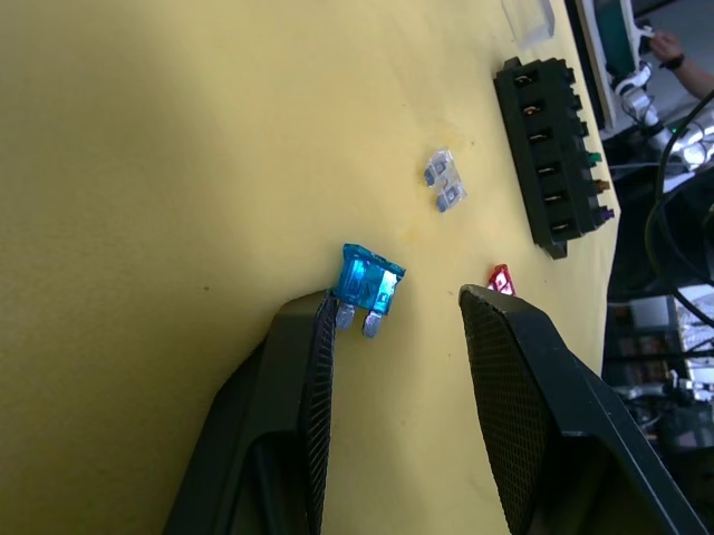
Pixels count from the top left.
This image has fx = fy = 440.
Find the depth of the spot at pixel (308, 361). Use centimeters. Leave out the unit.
6.5

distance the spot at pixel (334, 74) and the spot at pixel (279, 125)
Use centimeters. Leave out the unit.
3.1

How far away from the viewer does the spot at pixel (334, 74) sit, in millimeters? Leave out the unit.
118

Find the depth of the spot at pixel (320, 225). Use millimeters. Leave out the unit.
102

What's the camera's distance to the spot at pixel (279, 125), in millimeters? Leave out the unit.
98

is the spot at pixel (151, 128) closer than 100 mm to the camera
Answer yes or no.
Yes

